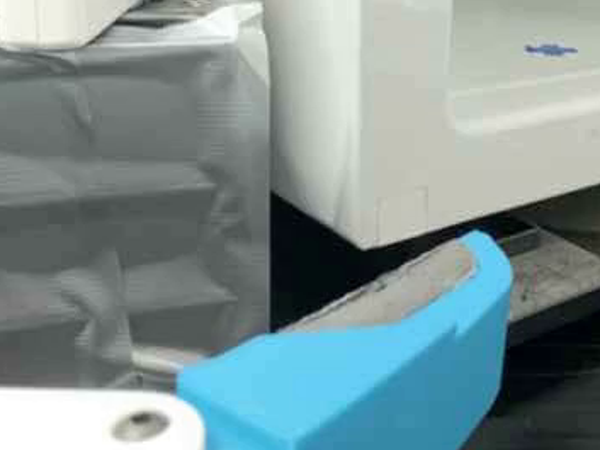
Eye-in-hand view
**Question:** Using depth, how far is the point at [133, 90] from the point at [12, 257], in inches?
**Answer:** about 2.2 in

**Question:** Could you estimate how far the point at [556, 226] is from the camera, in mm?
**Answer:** about 286 mm

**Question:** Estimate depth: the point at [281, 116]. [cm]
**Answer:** about 24.7 cm

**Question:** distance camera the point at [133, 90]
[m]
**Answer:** about 0.191 m

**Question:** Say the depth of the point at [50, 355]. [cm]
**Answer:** about 22.0 cm

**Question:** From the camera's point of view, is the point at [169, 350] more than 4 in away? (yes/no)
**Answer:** yes

